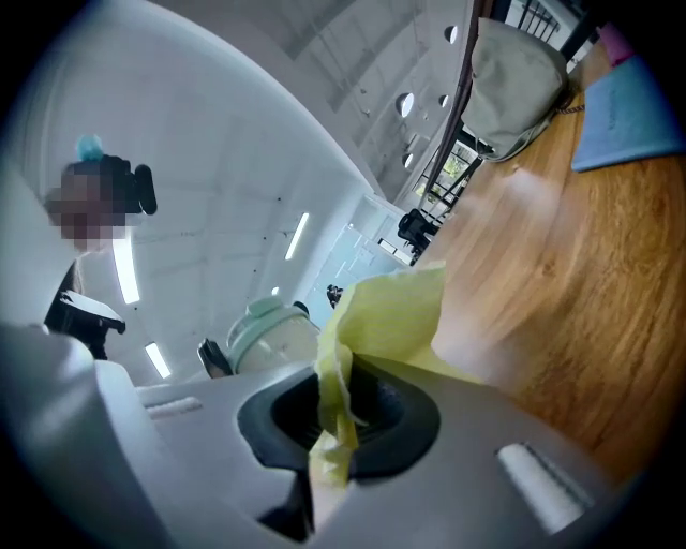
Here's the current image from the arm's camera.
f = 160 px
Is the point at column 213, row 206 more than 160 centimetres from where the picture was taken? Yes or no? Yes.
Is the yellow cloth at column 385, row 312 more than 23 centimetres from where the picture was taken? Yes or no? No.
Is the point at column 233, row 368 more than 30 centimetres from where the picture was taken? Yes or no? No.
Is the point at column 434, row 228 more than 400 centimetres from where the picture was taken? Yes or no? No.
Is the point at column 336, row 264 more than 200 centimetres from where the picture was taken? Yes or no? Yes.
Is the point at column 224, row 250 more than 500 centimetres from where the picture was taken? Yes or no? No.
